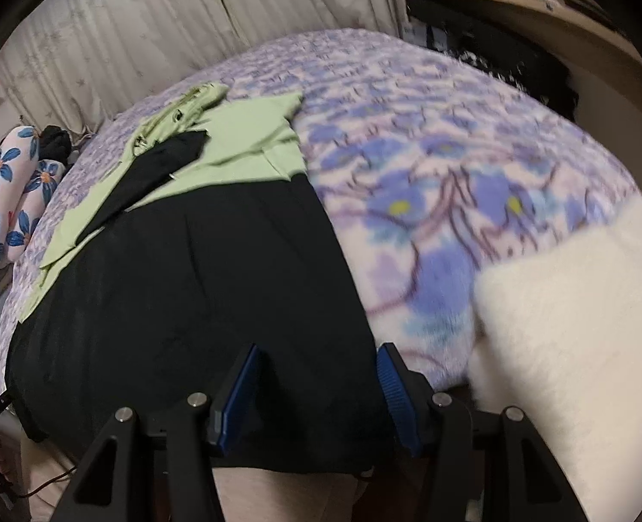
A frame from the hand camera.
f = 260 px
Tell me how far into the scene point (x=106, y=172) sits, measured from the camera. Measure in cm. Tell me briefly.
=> Around 49.3 centimeters.
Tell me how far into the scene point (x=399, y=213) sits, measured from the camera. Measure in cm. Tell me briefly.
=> Around 15.2 centimeters.
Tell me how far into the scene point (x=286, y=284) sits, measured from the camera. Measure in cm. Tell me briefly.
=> Around 13.9 centimeters.
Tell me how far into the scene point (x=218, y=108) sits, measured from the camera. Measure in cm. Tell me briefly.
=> Around 44.3 centimeters.
